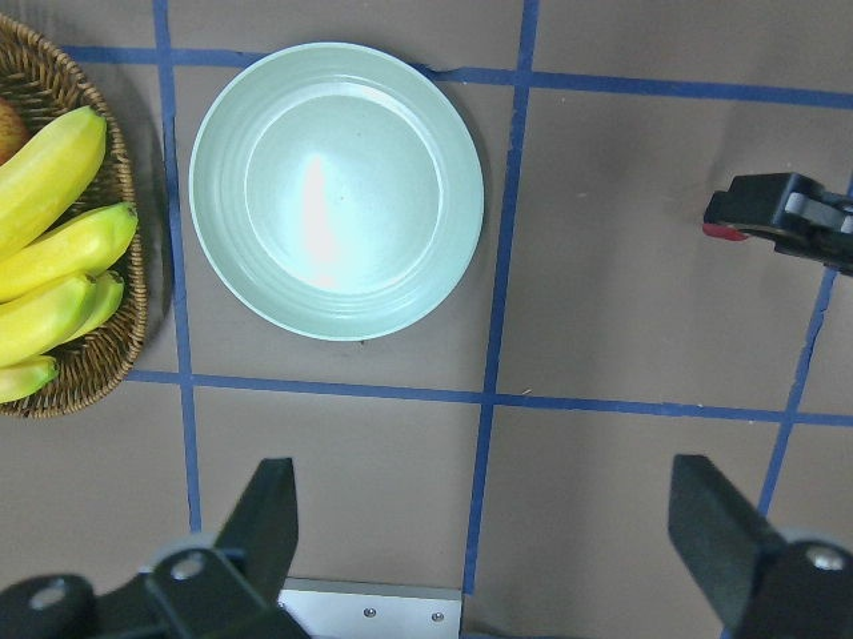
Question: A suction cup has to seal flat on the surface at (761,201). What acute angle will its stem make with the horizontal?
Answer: 0°

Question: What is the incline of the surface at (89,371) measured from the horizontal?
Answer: 34°

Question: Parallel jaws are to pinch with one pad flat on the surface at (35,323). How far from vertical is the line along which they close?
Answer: 9°

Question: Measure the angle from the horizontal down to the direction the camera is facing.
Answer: 70°

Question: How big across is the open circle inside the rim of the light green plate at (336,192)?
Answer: 7 inches

